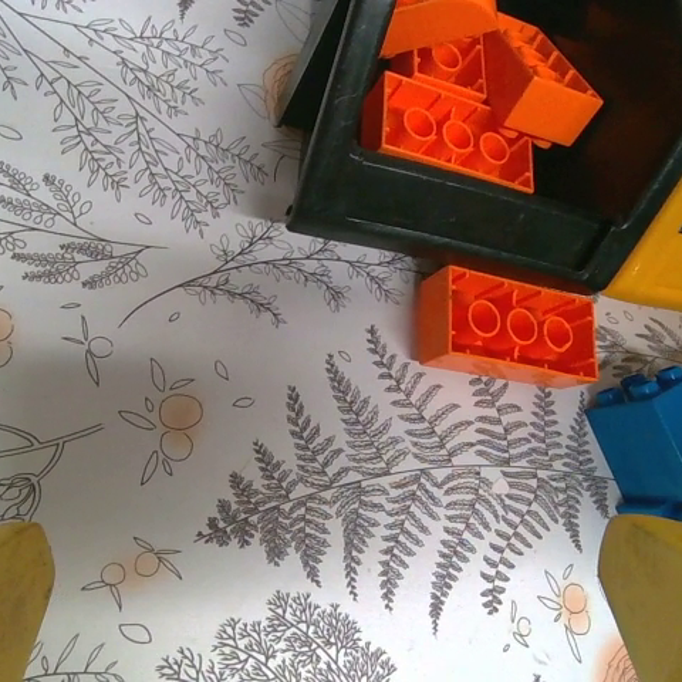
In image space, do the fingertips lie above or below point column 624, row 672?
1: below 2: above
2: above
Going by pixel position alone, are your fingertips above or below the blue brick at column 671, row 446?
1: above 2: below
2: below
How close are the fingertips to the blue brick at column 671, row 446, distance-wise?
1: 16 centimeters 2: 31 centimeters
1: 16 centimeters
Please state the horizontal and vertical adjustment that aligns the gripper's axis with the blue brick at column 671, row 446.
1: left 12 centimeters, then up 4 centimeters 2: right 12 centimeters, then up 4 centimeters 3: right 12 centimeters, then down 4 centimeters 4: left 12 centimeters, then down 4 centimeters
3: right 12 centimeters, then down 4 centimeters
